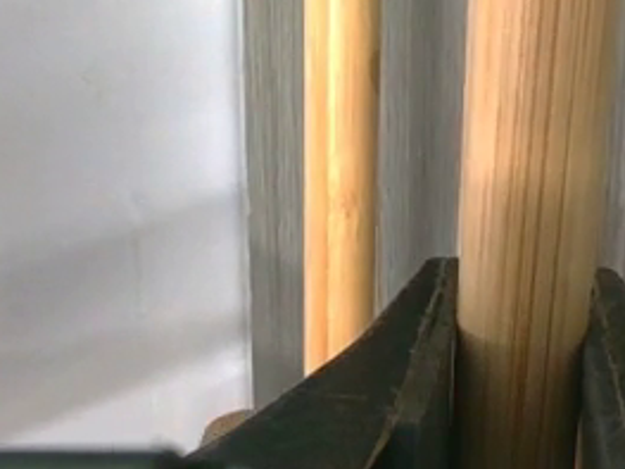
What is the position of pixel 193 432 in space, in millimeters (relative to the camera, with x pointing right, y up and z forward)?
(-38, -67, 371)

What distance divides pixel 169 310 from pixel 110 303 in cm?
1.9

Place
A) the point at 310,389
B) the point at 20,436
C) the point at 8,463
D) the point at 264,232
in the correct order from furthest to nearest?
the point at 20,436, the point at 264,232, the point at 310,389, the point at 8,463

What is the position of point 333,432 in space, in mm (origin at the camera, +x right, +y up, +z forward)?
(2, -16, 88)

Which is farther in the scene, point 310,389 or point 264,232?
point 264,232

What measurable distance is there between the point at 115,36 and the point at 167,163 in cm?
4.2

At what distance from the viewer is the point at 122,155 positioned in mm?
327

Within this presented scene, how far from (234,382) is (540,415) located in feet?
0.82

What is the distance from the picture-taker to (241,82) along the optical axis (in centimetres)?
31.7

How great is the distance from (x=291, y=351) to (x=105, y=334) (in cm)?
6.3

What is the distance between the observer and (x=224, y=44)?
12.42 inches

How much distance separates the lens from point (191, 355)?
0.36 meters

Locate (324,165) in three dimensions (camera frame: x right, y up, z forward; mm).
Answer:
(3, 14, 214)

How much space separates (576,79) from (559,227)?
0.02 meters

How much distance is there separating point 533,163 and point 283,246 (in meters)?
0.20

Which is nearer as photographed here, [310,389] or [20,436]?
[310,389]

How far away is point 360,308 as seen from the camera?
223 millimetres

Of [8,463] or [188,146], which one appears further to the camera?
[188,146]

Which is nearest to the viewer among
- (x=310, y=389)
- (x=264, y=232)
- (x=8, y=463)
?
(x=8, y=463)

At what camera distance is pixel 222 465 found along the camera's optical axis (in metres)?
0.08

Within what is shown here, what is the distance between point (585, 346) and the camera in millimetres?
112

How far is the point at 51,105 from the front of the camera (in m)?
0.31

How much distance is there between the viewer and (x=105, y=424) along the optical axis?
0.36m
